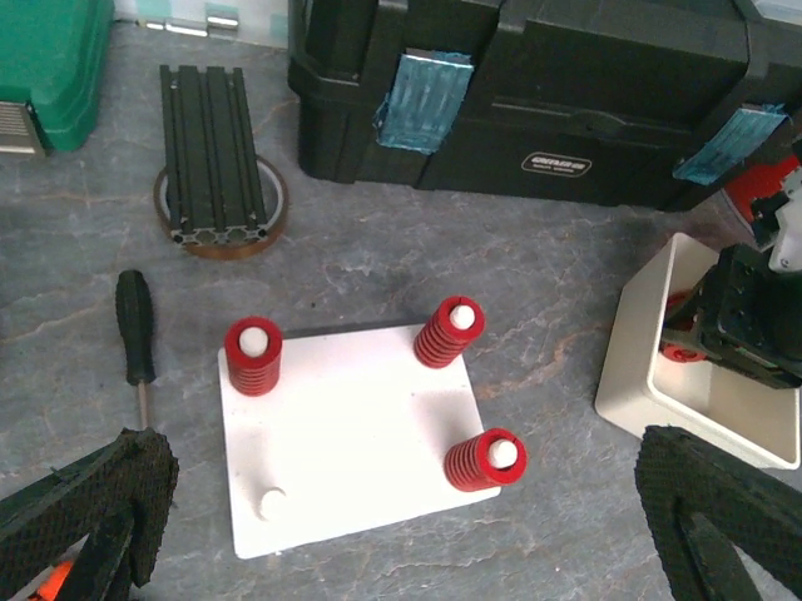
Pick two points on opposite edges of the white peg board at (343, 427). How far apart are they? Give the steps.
Real size ≈ 15.7 cm
Opposite edges: (227, 456), (473, 396)
Apparent size = √((473 - 227)² + (456 - 396)²) = 253 px
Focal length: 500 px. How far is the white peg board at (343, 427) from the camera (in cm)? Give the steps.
Depth = focal length × real size / apparent size = 500 × 15.7 / 253 = 31.0 cm
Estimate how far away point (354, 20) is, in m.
0.264
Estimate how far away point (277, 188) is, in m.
0.361
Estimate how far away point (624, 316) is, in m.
0.403
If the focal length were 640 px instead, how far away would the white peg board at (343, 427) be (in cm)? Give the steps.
Depth = focal length × real size / apparent size = 640 × 15.7 / 253 = 39.7 cm
